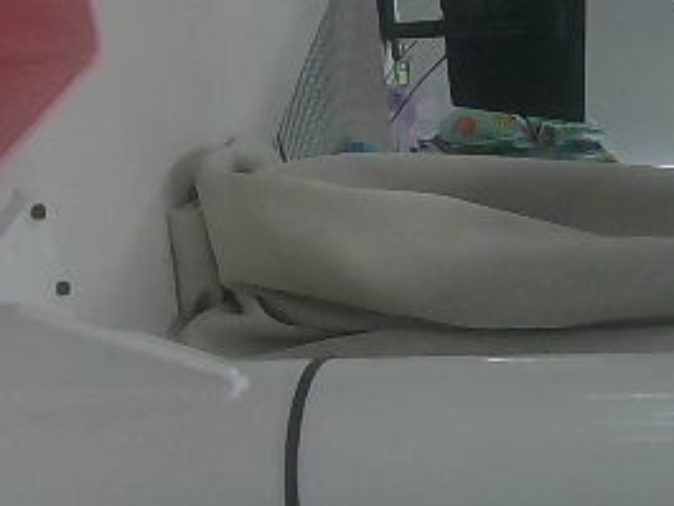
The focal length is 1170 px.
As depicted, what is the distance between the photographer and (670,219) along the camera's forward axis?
41.08 inches

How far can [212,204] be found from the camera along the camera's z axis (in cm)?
101.6

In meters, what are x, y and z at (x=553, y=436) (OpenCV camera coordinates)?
(0.112, 0.095, 0.609)

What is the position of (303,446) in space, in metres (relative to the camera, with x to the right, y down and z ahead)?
(-0.017, 0.102, 0.635)

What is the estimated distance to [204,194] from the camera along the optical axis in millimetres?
1023

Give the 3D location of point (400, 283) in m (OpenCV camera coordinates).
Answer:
(0.054, 0.026, 0.990)

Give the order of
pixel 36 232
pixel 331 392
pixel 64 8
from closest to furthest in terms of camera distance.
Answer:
pixel 64 8 < pixel 331 392 < pixel 36 232

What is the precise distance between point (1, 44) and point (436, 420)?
30.1 centimetres

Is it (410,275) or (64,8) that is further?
(410,275)

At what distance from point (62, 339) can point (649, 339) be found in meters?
0.542

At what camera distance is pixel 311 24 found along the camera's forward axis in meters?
1.600

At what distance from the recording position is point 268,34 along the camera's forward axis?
53.84 inches

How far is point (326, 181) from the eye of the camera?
3.498 feet

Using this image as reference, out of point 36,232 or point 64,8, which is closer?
point 64,8

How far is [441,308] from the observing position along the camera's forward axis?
994mm

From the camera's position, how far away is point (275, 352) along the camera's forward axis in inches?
40.78

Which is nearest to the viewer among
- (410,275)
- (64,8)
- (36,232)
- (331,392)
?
(64,8)

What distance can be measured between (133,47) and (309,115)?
0.636 m

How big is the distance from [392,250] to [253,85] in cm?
38.7

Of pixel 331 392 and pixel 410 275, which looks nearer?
pixel 331 392

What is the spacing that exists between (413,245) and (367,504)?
39.4 cm

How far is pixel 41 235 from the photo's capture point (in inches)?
29.90
